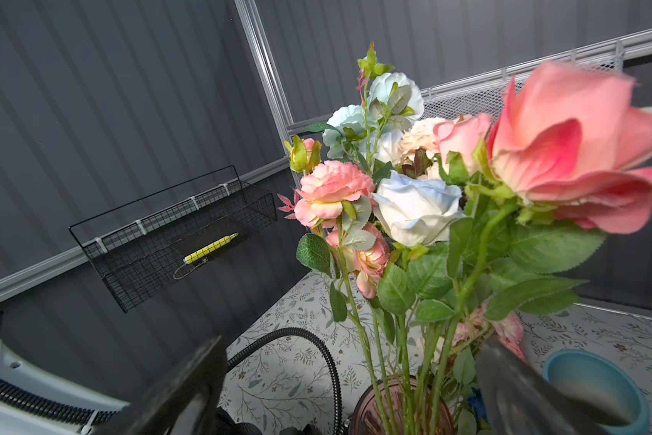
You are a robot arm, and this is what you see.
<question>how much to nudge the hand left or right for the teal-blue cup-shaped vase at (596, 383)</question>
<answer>242 mm right</answer>
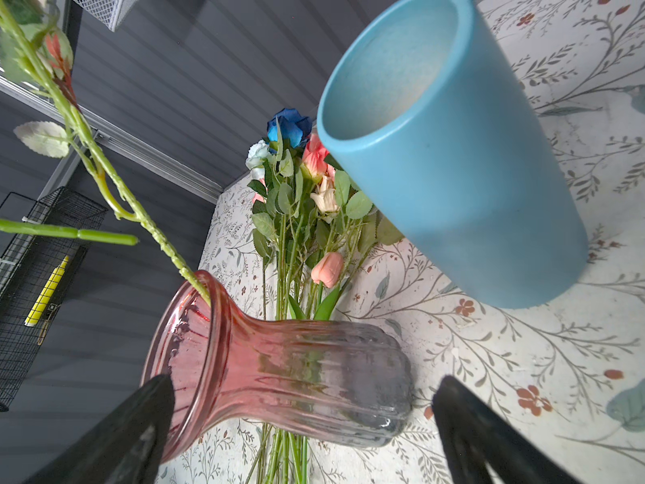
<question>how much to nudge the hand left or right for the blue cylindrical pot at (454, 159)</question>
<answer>57 mm right</answer>
